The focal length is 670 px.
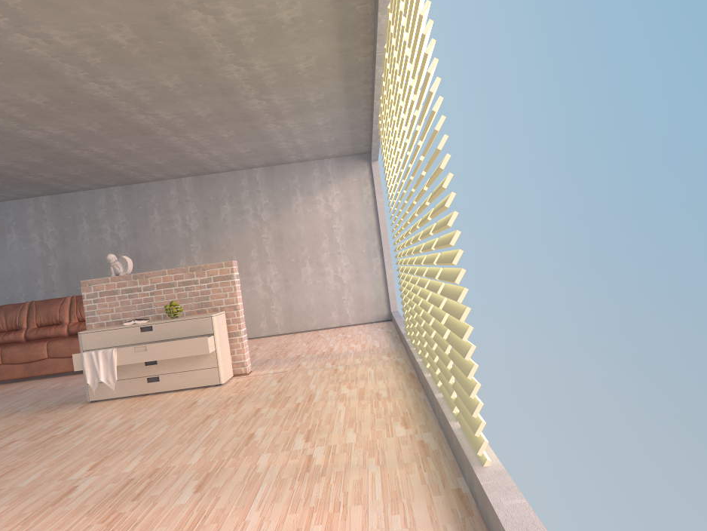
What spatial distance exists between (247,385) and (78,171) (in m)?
4.37

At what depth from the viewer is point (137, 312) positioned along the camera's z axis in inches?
243

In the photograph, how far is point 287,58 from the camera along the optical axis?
16.5 ft

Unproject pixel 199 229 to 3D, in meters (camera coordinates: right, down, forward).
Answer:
(-2.25, -0.52, 9.83)

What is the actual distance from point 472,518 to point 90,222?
8.90 metres

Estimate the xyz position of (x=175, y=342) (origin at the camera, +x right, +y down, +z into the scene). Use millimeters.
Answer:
(-1455, 631, 5486)

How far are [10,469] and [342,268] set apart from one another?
6.41m

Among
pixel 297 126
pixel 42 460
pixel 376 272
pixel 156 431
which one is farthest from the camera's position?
pixel 376 272

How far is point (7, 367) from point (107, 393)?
10.4ft

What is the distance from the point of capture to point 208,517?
251cm

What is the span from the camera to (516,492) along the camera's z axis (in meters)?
1.96

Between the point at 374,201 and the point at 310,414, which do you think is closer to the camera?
the point at 310,414

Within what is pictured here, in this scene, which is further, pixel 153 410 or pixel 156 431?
pixel 153 410

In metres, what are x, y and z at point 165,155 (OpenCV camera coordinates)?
(-2.25, -1.31, 8.07)

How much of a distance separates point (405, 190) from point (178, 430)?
2.03 meters

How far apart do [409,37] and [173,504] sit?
2096mm

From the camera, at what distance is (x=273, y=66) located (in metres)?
5.19

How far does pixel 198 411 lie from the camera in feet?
15.3

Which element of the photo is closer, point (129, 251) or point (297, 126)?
point (297, 126)

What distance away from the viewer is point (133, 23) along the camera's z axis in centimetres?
403

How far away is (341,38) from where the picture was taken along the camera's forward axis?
15.6 feet

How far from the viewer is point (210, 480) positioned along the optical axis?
9.75ft

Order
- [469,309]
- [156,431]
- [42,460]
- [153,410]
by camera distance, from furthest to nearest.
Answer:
[153,410] → [156,431] → [42,460] → [469,309]
